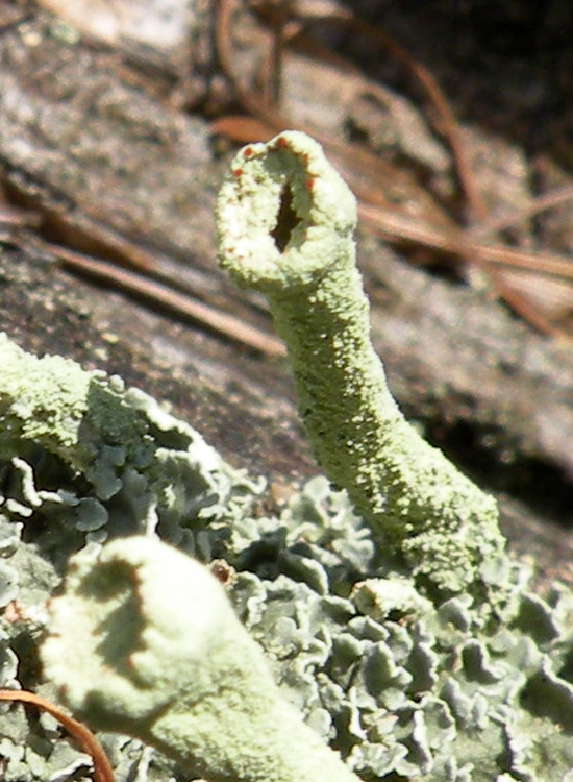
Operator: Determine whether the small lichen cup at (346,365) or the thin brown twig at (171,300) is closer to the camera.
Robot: small lichen cup
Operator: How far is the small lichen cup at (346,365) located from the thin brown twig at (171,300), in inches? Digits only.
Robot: 0.9
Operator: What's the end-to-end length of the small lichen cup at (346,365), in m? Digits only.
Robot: 0.015
